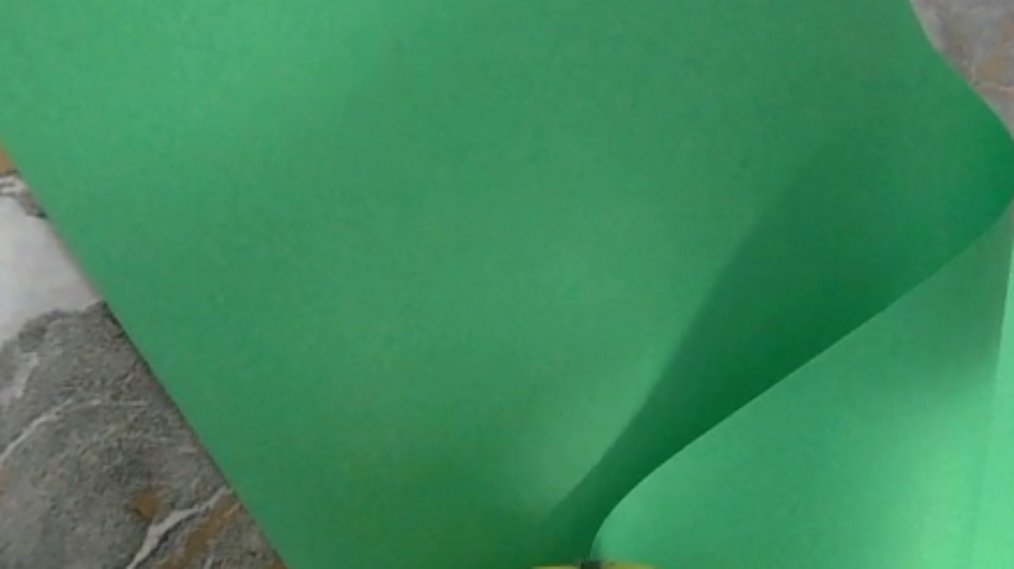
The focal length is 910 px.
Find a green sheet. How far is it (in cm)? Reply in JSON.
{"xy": [475, 93], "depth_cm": 9.2}
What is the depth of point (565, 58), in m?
0.096
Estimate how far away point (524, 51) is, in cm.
9.4
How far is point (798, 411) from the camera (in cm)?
10.2
